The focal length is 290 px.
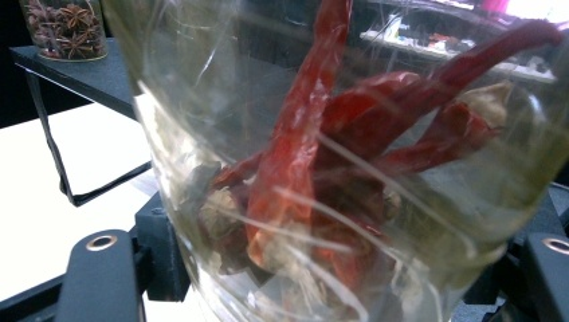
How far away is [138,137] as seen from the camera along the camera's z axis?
588mm

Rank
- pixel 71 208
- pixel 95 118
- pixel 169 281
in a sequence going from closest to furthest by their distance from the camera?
pixel 169 281 < pixel 71 208 < pixel 95 118

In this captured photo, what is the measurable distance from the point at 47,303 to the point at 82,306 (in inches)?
0.66

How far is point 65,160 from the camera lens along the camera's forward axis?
499 millimetres

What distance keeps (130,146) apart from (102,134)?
2.96 inches

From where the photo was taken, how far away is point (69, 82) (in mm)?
273

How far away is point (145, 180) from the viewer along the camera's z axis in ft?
1.593

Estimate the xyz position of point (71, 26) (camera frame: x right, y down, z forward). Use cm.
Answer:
(-20.9, -13.2, 28.5)

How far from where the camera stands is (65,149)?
1.713 ft

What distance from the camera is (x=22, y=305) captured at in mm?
55

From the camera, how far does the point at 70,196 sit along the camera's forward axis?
1.340ft

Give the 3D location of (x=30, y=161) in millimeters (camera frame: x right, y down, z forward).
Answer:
(-424, 2, 483)

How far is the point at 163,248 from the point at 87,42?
1.056 feet

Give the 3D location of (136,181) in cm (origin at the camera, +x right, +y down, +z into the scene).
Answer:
(-24.4, 3.5, 48.0)

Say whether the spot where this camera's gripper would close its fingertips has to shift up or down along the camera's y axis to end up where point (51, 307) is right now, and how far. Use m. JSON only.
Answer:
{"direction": "down", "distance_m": 0.022}

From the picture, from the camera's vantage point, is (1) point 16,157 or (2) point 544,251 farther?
(1) point 16,157

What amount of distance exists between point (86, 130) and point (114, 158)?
0.126 metres

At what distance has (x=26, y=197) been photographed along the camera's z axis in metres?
0.420

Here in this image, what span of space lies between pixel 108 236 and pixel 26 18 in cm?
33.3

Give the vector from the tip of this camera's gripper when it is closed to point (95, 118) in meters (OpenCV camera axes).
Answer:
(-0.415, -0.097, 0.513)

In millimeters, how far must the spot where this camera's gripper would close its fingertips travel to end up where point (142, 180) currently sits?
446

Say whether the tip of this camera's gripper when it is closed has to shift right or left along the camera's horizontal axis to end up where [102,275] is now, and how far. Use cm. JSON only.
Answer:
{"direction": "left", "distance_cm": 4.3}

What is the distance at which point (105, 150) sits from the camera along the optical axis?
53.6 centimetres

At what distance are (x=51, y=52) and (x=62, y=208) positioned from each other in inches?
9.09

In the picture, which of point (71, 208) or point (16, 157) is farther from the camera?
point (16, 157)

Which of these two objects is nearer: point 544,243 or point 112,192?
point 544,243

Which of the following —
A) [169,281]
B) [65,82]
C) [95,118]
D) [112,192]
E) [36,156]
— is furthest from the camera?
[95,118]
